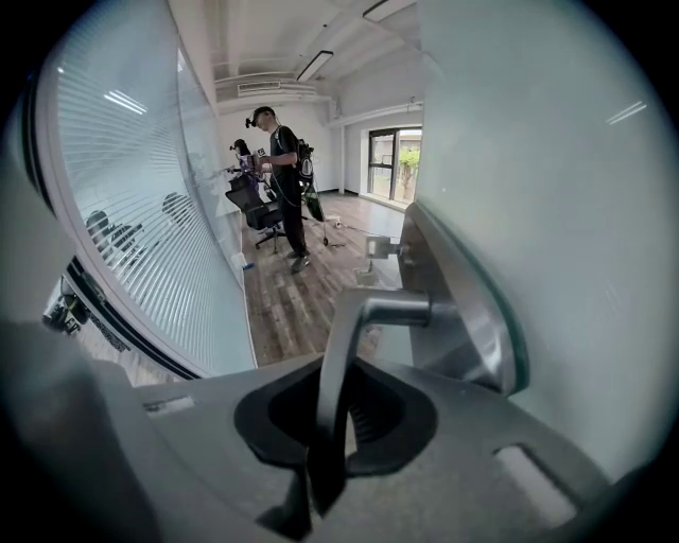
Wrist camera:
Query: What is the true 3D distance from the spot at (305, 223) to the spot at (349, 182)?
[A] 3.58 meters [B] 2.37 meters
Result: [B] 2.37 meters
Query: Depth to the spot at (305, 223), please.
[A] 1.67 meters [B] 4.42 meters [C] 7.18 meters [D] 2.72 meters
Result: [D] 2.72 meters
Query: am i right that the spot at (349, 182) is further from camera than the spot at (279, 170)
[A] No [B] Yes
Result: [B] Yes
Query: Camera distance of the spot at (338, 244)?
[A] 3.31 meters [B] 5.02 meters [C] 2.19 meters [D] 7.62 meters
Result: [C] 2.19 meters
